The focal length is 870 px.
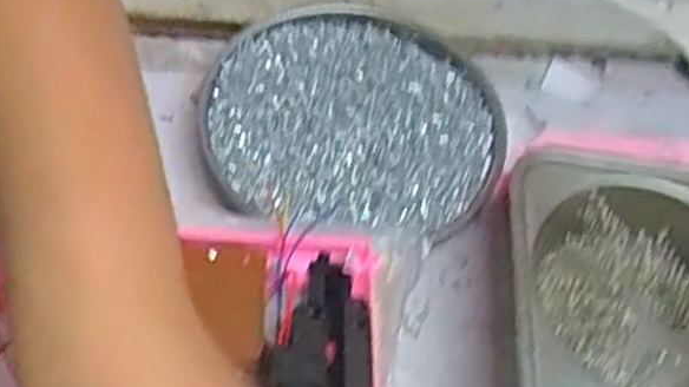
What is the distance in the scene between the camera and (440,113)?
0.406 meters

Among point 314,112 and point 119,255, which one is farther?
point 314,112

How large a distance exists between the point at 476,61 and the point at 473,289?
0.124 meters

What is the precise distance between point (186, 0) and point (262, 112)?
85mm

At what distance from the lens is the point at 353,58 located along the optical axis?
1.376ft

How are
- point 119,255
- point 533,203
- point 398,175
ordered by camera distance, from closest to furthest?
point 119,255, point 533,203, point 398,175

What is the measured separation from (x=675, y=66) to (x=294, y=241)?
241 mm

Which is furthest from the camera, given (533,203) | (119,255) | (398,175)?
(398,175)

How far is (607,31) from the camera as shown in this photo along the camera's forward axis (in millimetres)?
458

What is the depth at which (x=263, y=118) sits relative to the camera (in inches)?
15.56

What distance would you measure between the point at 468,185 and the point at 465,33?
94mm

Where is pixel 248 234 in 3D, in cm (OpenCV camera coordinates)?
(-3.7, 1.6, 33.0)

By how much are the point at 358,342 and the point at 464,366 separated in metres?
0.069

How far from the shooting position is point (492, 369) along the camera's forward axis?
358 millimetres

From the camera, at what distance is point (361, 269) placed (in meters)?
0.333

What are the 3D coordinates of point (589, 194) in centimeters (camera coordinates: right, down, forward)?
(10.1, 0.0, 37.0)

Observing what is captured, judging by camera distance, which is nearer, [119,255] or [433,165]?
[119,255]

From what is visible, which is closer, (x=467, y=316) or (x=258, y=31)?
(x=467, y=316)

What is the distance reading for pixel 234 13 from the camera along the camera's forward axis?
17.10 inches

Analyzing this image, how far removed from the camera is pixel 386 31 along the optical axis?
0.430 m

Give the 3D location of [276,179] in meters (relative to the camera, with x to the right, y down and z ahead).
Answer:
(-0.030, -0.006, 0.381)

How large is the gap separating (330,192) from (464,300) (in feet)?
0.241

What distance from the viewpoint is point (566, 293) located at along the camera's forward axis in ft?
1.216
